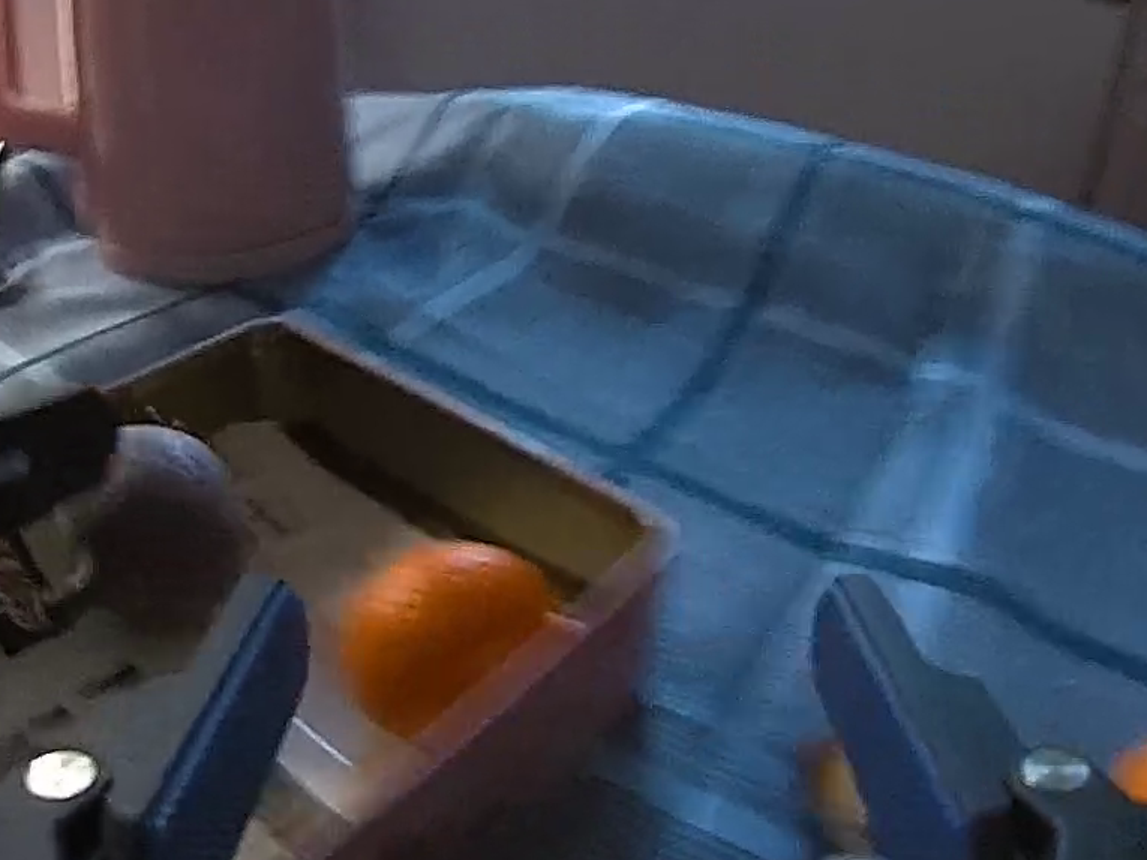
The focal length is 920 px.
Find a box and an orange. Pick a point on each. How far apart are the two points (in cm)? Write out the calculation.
Box: pixel (567, 677), depth ≈ 16.8 cm
Orange: pixel (440, 633), depth ≈ 18.0 cm
Offset across the image ≈ 2.6 cm
Depth offset = 18.0 − 16.8 = 1.2 cm
Straight-line distance = √(offset across the image² + depth offset²) = √(2.6² + 1.2²) = 2.9 cm
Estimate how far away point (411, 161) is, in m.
0.474
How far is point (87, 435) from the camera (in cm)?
12.9
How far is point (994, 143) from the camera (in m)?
1.859
